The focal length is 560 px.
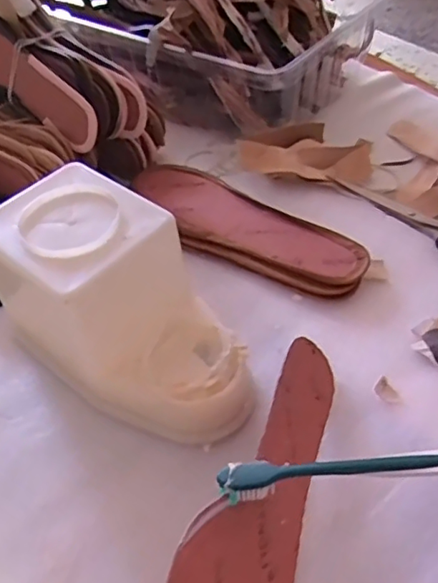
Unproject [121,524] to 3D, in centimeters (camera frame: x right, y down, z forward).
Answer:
(-6.0, 14.3, 35.2)

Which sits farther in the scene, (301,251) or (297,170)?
(297,170)

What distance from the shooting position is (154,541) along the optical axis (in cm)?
34.8

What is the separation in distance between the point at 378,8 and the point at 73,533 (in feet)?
7.828

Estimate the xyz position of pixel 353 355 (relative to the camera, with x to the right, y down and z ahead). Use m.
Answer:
(0.099, 0.047, 0.414)

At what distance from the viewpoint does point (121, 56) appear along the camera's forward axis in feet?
2.103

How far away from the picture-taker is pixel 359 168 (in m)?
0.571

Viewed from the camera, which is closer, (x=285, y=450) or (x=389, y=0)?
(x=285, y=450)

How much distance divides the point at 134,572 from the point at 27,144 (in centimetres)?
37.8

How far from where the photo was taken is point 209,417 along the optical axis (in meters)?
0.363

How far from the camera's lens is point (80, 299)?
0.333 metres

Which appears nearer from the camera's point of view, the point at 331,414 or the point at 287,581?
the point at 287,581

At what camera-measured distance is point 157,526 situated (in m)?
0.353

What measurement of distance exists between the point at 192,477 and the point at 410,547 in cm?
13.6

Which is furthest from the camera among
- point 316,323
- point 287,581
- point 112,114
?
point 112,114

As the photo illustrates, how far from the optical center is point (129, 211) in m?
0.373

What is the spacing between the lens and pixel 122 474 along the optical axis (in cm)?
37.0

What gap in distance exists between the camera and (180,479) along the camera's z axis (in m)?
0.367

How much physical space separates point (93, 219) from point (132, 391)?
0.115m

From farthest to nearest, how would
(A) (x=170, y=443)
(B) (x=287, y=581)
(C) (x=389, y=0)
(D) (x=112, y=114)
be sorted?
1. (C) (x=389, y=0)
2. (D) (x=112, y=114)
3. (A) (x=170, y=443)
4. (B) (x=287, y=581)

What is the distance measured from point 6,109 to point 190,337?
339 mm

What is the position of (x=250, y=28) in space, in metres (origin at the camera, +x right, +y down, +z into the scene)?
(0.033, -0.281, 0.596)

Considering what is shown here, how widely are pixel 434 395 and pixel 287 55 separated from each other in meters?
0.384
